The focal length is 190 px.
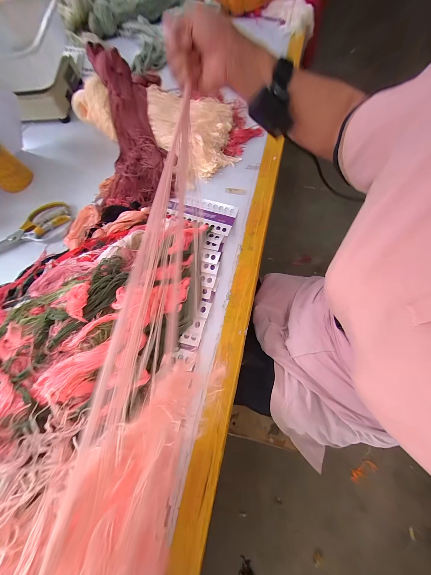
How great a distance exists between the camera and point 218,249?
399 mm

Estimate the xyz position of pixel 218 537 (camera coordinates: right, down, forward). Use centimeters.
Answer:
(1.3, 97.8, 75.4)

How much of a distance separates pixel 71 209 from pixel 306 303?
0.574m

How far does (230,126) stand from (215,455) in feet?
2.333

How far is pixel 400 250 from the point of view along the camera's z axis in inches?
7.03

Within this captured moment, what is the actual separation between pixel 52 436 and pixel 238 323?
0.999ft

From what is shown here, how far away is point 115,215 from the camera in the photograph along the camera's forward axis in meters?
0.422

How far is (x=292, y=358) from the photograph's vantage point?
36.8cm

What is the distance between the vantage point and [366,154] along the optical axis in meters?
0.248

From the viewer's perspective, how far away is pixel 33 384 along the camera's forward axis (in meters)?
0.270

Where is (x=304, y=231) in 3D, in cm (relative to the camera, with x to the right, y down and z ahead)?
(57.2, -35.9, 123.7)

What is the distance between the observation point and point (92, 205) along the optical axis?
1.488 ft

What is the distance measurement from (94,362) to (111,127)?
564mm

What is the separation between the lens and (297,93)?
0.286m

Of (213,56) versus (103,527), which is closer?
(103,527)

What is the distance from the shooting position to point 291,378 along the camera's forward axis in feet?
1.162

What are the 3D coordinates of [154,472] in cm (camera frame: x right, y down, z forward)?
(-5.5, 16.6, 17.3)

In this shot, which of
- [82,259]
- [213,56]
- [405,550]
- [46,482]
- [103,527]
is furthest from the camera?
[405,550]

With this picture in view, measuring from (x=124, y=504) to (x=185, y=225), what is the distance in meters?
0.397

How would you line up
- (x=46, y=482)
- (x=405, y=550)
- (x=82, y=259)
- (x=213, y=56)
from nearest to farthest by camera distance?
(x=46, y=482) < (x=213, y=56) < (x=82, y=259) < (x=405, y=550)

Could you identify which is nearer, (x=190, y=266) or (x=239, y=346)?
(x=239, y=346)

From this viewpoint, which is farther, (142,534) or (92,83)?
(92,83)

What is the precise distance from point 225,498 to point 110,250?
1103mm
